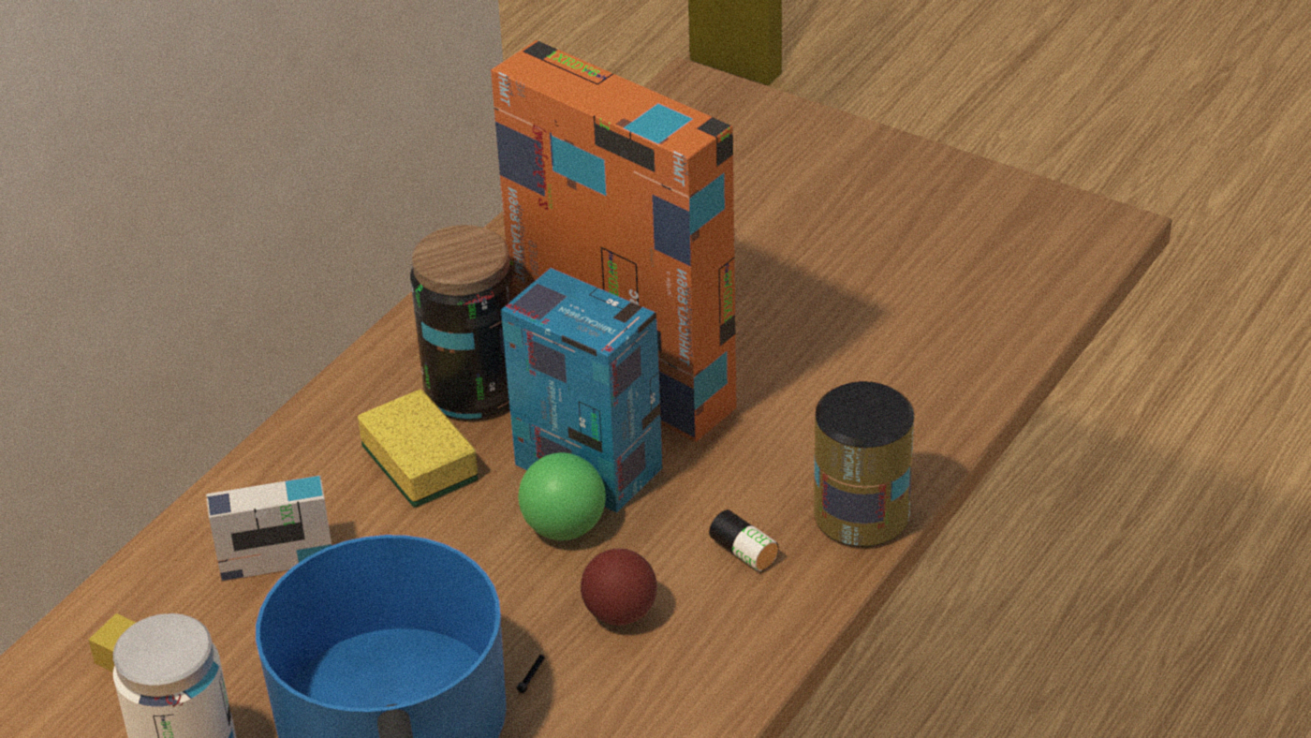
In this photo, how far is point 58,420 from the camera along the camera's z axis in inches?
85.62

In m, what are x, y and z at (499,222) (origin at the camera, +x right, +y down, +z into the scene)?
(-0.140, -0.131, 2.241)

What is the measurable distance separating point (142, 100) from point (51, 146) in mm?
108

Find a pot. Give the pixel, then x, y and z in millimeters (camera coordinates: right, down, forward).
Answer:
[384,643], at (-200, 203, 1842)

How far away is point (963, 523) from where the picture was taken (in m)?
3.273

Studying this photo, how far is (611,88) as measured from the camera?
6.232 ft

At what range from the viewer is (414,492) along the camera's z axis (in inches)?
76.66

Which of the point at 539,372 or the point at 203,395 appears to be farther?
the point at 203,395

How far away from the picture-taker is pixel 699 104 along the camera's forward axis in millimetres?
2375

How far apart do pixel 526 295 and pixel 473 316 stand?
3.02 inches

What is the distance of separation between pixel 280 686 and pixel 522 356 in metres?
0.346

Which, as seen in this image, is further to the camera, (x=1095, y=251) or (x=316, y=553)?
(x=1095, y=251)

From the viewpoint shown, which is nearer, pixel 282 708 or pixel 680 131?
pixel 282 708

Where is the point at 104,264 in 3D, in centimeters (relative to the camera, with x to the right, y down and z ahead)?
(-47.6, -9.0, 215.7)

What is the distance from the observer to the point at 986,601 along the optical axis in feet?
10.381

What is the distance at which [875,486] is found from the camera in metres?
1.865

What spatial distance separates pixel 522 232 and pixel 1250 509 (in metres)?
1.575

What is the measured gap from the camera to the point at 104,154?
2.108 meters
